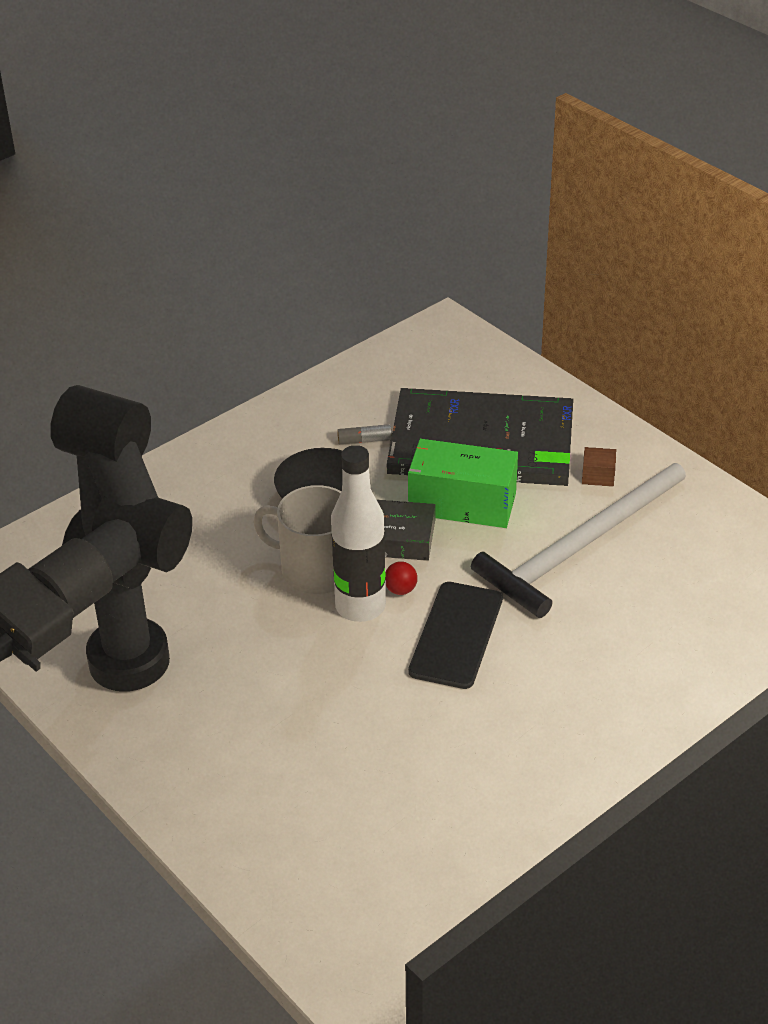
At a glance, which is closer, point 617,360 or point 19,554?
point 19,554

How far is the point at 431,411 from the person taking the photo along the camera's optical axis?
2.225 meters

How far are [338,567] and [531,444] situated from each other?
1.256 ft

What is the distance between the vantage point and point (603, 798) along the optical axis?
5.776ft

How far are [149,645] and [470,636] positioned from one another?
14.44 inches

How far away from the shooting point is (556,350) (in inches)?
105.27

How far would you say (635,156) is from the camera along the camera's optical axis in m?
2.334

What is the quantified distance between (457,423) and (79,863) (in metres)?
1.073

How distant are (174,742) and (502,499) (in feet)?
1.670

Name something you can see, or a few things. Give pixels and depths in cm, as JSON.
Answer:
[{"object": "box", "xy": [408, 529], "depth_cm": 203.5}, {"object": "mug", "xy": [301, 549], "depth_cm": 195.1}]

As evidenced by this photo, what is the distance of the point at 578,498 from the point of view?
83.33 inches

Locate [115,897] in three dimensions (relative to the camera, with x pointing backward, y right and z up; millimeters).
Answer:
(-2708, -435, -624)

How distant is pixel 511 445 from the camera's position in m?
2.169

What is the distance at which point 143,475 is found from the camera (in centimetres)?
168.8

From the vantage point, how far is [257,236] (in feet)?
13.687

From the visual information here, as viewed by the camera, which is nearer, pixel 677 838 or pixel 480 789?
pixel 677 838

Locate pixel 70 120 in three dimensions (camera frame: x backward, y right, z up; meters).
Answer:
(-4.628, -0.868, 1.084)

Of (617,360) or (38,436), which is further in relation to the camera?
(38,436)
